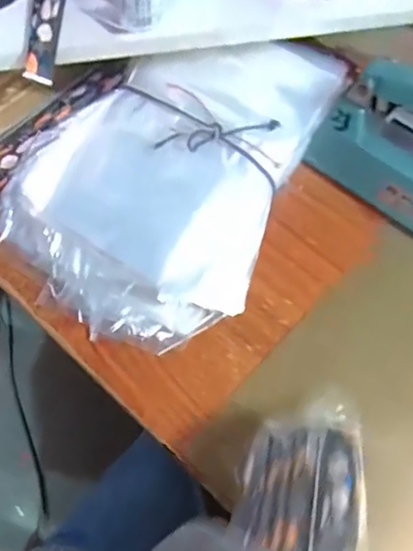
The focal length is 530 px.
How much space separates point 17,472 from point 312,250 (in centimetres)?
69.4

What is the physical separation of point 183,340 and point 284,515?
0.646ft

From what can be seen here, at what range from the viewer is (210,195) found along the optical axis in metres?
0.521

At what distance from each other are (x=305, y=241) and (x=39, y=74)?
11.99 inches

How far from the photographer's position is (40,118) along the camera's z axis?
0.590m

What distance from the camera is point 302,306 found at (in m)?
0.534

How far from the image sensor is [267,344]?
50.9cm

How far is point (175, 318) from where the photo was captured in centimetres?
50.3

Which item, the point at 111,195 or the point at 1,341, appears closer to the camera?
the point at 111,195

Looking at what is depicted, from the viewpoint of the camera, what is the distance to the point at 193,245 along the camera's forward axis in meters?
0.503

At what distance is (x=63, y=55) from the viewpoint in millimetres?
495

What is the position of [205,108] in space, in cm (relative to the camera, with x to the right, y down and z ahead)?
(-0.2, -16.5, 54.1)

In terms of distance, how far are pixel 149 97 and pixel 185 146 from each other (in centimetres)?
7.4

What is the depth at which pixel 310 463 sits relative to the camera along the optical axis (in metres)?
0.379

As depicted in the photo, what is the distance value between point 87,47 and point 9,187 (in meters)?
0.153

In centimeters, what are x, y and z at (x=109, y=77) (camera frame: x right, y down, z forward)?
(-11.3, -22.8, 62.5)

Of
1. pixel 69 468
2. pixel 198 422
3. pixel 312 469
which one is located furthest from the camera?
pixel 69 468

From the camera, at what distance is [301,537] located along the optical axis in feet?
1.076

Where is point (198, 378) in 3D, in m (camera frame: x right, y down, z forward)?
(-0.007, 0.097, 0.493)

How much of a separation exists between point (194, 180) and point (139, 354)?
0.576 ft

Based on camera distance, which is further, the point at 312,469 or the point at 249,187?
the point at 249,187

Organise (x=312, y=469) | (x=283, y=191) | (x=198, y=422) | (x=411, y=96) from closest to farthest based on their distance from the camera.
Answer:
1. (x=312, y=469)
2. (x=198, y=422)
3. (x=411, y=96)
4. (x=283, y=191)
